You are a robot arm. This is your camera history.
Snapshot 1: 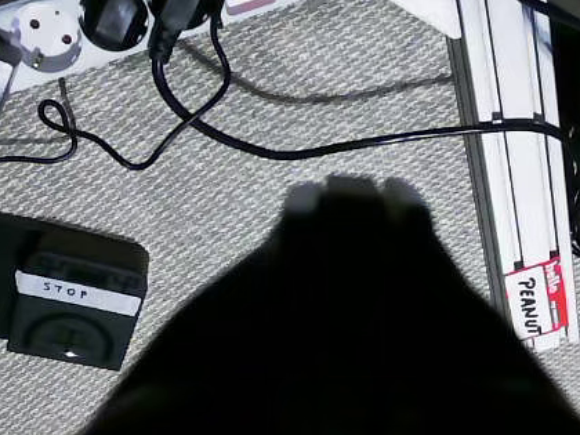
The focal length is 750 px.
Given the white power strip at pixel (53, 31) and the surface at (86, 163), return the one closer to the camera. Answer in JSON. {"estimate": "white power strip at pixel (53, 31)"}
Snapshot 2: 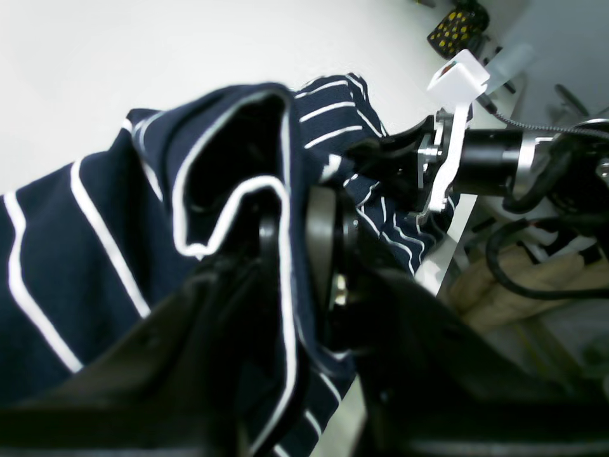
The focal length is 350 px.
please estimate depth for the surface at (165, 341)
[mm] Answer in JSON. {"estimate_mm": 62}
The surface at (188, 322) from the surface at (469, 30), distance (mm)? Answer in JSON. {"estimate_mm": 972}
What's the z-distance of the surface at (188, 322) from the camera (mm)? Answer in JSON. {"estimate_mm": 68}
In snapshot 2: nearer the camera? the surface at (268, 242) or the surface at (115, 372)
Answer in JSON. {"estimate": "surface at (115, 372)"}
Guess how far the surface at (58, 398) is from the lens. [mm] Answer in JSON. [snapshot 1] {"estimate_mm": 627}
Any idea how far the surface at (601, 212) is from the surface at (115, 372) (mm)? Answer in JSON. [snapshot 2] {"estimate_mm": 328}
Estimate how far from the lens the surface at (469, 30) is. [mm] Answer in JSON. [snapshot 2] {"estimate_mm": 808}
